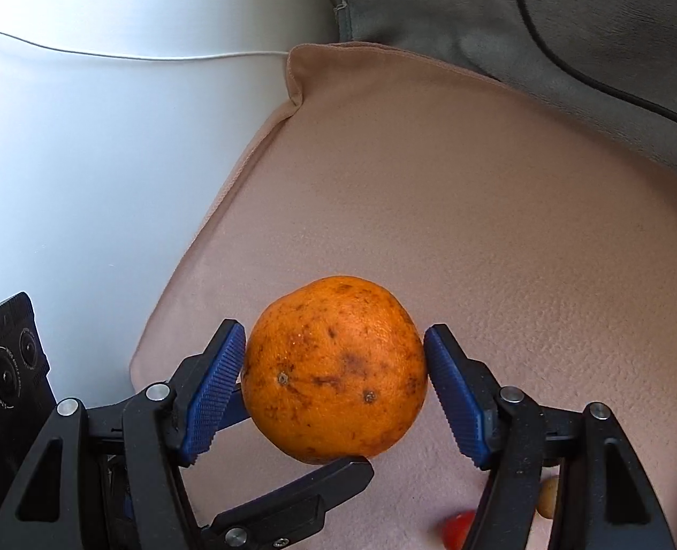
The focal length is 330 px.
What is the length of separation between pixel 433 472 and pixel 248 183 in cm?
27.7

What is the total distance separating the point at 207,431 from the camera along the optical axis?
77mm

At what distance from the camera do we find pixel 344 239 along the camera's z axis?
0.757 feet

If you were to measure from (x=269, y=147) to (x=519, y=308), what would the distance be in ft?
0.81

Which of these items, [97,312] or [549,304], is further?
[97,312]

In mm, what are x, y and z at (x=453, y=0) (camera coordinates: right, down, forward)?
(77, -175, 148)

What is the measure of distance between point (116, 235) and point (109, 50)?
15.8cm

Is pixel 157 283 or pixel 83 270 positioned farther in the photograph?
pixel 157 283

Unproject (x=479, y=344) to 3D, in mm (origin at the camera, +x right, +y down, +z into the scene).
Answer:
(81, 41, 176)

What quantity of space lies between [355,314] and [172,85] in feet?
0.76

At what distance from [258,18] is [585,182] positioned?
0.907 ft

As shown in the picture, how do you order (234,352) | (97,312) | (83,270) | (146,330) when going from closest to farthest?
1. (234,352)
2. (83,270)
3. (97,312)
4. (146,330)

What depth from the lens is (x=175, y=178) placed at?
0.26m

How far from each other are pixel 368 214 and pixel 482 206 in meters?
0.08

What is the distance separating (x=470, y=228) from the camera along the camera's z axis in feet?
0.62

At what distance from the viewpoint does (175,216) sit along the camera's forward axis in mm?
276

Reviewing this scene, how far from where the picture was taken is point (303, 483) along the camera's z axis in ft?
0.28

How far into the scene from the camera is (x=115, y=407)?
0.07 m

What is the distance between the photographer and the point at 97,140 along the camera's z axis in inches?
7.30

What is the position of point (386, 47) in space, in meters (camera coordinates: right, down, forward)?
(0.039, -0.177, 0.212)

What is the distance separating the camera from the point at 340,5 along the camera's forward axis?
0.21 m

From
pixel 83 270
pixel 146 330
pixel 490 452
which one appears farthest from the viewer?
pixel 146 330

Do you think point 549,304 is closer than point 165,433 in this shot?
No
